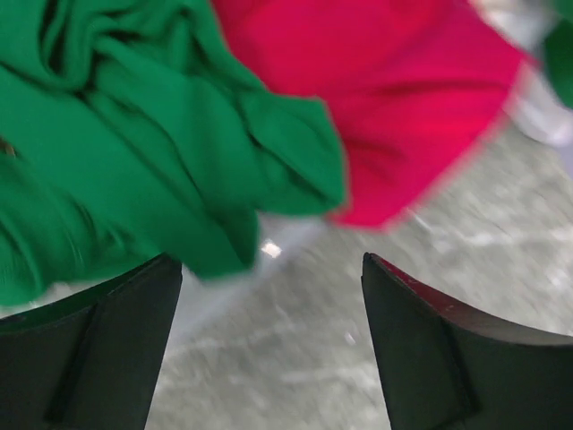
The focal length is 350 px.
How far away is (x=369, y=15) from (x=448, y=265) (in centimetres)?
23.0

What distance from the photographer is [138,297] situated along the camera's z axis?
105mm

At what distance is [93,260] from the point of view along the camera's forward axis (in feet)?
0.470

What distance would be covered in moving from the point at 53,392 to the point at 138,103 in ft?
0.307

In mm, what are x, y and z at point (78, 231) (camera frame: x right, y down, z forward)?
(-79, 5, 133)

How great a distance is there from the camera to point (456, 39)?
0.554 ft

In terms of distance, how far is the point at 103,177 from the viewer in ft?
0.405

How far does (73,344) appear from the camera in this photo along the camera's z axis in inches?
2.93

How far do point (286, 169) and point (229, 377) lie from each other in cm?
20.0

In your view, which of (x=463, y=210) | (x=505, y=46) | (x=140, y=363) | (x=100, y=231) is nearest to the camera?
(x=140, y=363)

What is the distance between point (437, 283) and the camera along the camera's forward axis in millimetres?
320

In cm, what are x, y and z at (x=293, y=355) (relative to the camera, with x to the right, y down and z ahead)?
(0.7, 11.6, 29.3)

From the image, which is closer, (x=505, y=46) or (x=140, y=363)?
(x=140, y=363)

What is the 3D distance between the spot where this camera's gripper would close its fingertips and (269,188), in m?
0.032

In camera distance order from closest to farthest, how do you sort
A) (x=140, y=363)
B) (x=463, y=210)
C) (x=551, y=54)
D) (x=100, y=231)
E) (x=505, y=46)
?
(x=140, y=363)
(x=100, y=231)
(x=505, y=46)
(x=551, y=54)
(x=463, y=210)

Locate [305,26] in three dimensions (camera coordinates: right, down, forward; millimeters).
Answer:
(11, -102, 187)

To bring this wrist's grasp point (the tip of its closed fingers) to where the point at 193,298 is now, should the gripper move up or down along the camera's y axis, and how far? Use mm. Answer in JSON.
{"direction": "down", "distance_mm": 46}

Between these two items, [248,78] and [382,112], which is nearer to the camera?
[248,78]

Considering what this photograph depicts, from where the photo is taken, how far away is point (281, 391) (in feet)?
0.960

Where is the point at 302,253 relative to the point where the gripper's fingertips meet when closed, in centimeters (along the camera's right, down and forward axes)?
(2.0, 1.2, 14.0)

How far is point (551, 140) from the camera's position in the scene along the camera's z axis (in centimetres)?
31.2

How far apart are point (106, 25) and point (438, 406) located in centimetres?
15.2

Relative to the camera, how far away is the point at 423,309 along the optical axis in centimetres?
8.6

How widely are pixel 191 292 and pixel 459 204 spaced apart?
24.8cm

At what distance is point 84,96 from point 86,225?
0.157ft

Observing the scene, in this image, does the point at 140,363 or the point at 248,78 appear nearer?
the point at 140,363

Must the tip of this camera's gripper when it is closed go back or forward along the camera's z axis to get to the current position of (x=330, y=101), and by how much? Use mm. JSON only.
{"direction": "forward", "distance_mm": 30}
